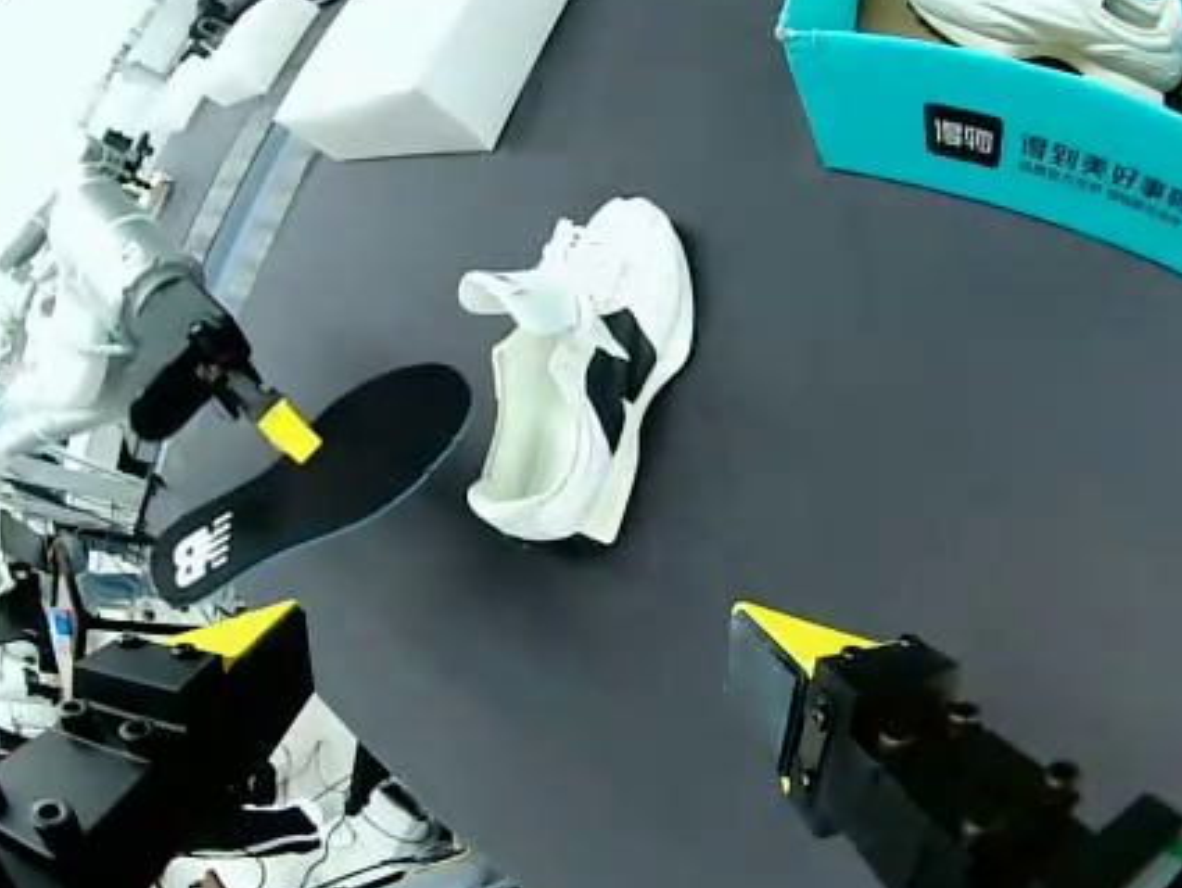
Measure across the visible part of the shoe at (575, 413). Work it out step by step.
True span ≈ 24.0 cm
Edges: (575, 224), (575, 535)
Span in the image = 535 − 224 = 311 px
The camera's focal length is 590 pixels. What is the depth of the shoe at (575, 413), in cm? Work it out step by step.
Depth = focal length × true span ÷ span in the image = 590 × 24.0 ÷ 311 = 45.5 cm
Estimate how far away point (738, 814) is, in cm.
32.5
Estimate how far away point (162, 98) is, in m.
1.95
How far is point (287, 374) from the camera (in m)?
0.80
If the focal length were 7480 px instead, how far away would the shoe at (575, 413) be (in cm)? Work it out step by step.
Depth = focal length × true span ÷ span in the image = 7480 × 24.0 ÷ 311 = 577.2 cm
